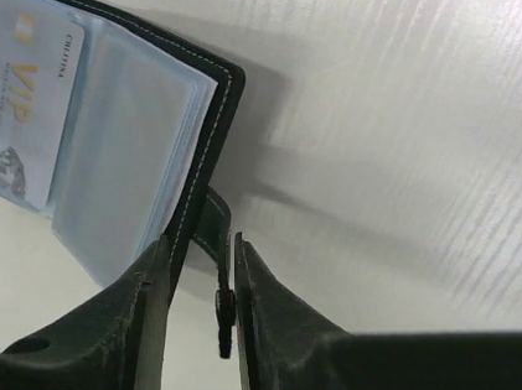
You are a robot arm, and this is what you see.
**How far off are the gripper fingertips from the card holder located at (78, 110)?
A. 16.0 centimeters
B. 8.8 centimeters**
B

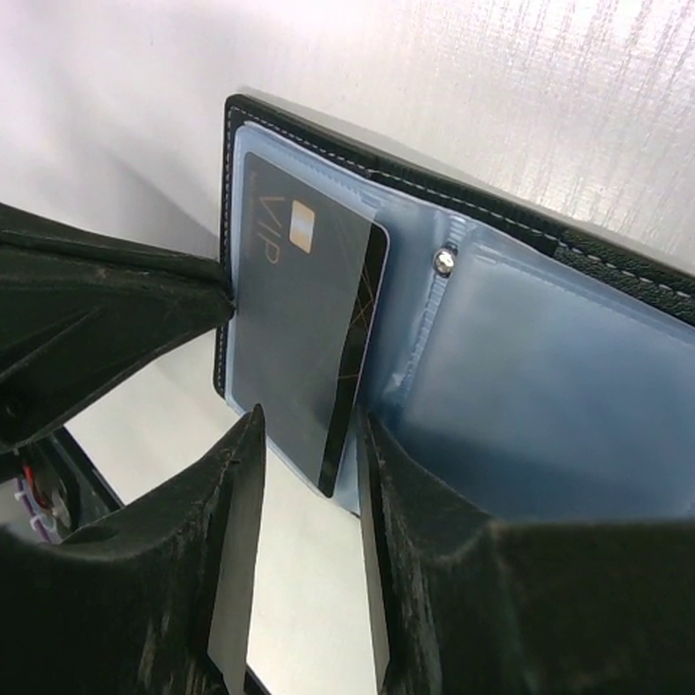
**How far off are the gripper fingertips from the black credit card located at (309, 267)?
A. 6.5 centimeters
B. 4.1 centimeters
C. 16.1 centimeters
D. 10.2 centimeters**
B

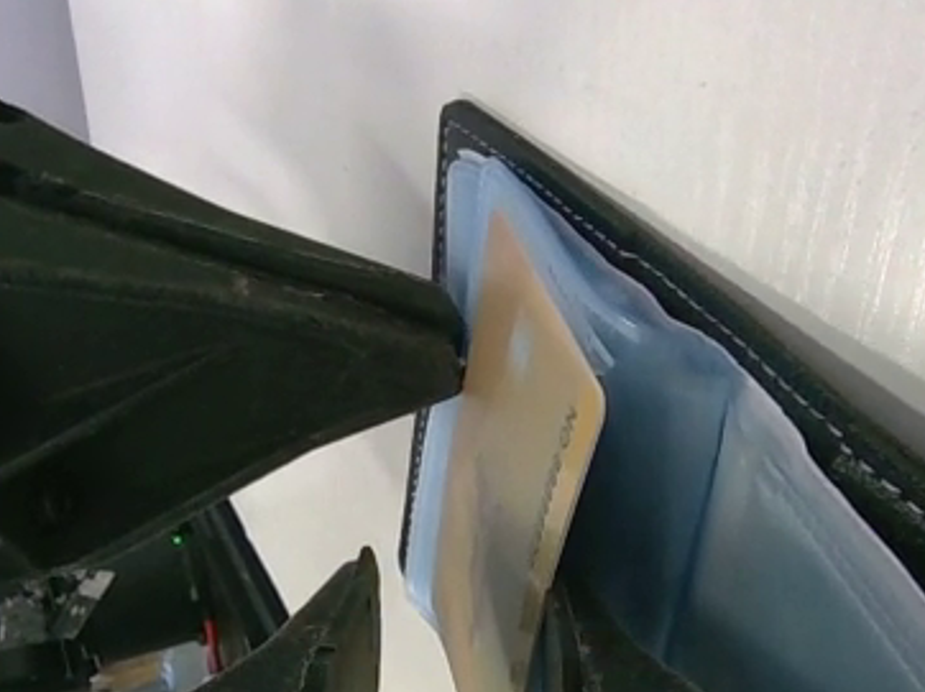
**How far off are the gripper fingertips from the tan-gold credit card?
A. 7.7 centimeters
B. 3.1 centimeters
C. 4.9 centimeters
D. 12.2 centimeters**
B

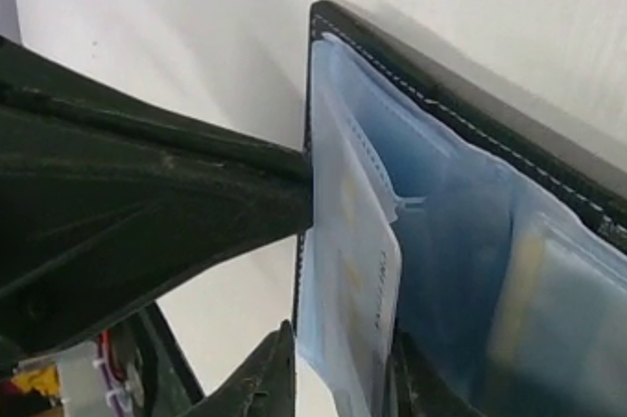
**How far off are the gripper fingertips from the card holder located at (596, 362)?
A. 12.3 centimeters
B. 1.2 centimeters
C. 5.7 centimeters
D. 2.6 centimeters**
C

